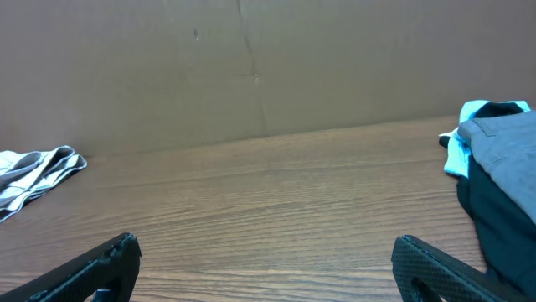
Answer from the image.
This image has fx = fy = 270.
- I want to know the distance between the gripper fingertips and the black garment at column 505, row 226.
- 0.305 metres.
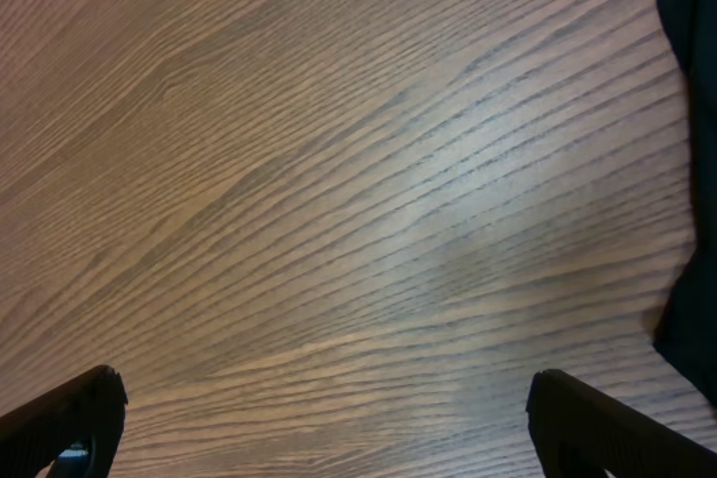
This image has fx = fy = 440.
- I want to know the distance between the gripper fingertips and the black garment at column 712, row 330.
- 0.196 metres.
